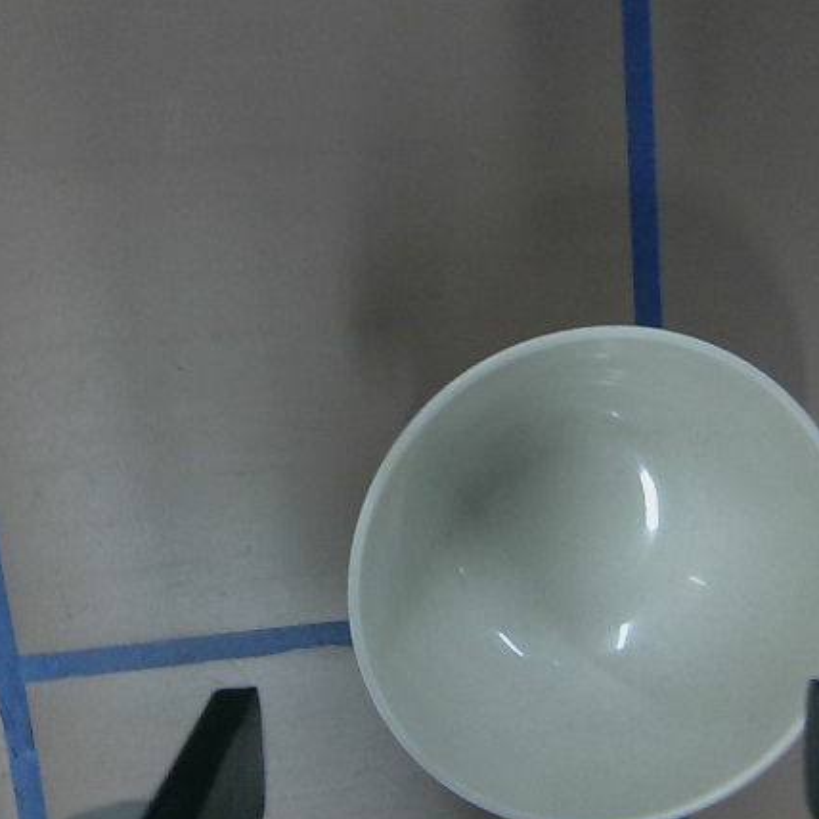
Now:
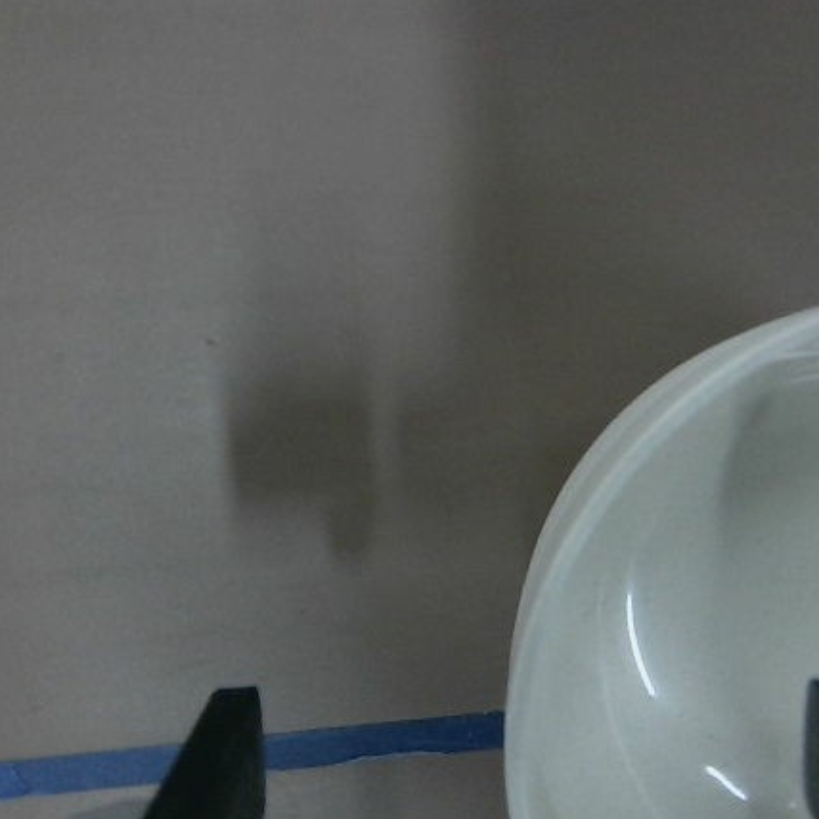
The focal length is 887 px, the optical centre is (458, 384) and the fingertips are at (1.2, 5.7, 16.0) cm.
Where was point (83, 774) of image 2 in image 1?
[102, 662]
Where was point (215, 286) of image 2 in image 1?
[182, 329]
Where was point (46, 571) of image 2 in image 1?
[76, 523]
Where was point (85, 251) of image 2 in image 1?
[96, 310]
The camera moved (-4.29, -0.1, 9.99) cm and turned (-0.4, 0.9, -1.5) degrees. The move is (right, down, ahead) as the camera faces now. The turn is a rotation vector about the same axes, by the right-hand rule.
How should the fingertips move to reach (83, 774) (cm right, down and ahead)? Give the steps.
Match in image 1: (102, 662)
Lens distortion: small
With the camera's turn undone = (102, 662) rotated by (0.4, -0.9, 1.5) degrees = (79, 647)
Disparity in y = 647 - 774 = -127 px
Pixels from centre = 647 - 384 = 263 px
Depth = (focal length · move down - pixels from centre · move ahead) / disparity = (887 · (-0.1) - 263 · 9.99) / (-127) = (-88.7 - 2627.37) / (-127) = -2716.07 / (-127) = 21.4 cm
Right of the camera = (x - centre x) · depth / focal length = (83 - 458) · 21.4 / 887 = -9.0 cm
Down from the camera = (y - centre y) · depth / focal length = (774 - 384) · 21.4 / 887 = 9.4 cm
Offset = (right, down, depth) - fingertips = (-9.0, 9.4, 21.4) - (1.2, 5.7, 16.0) = (-10.2, 3.7, 5.4) cm
Would the fingertips close on that exact spot? no
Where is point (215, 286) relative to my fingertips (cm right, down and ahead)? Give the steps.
Match in image 1: (182, 329)
Lens distortion: small
With the camera's turn undone = (182, 329) rotated by (0.4, -0.9, 1.5) degrees = (168, 315)
Disparity in x = 168 - 215 = -47 px
Pixels from centre = 168 - 458 = -290 px
Depth = (focal length · move right - pixels from centre · move ahead) / disparity = (887 · (-4.29) - (-290) · 9.99) / (-47) = (-3805.23 - (-2897.1)) / (-47) = -908.13 / (-47) = 19.3 cm
Right of the camera = (x - centre x) · depth / focal length = (215 - 458) · 19.3 / 887 = -5.3 cm
Down from the camera = (y - centre y) · depth / focal length = (286 - 384) · 19.3 / 887 = -2.1 cm
Offset = (right, down, depth) - fingertips = (-5.3, -2.1, 19.3) - (1.2, 5.7, 16.0) = (-6.5, -7.8, 3.3) cm
Would the fingertips close on that exact spot? no
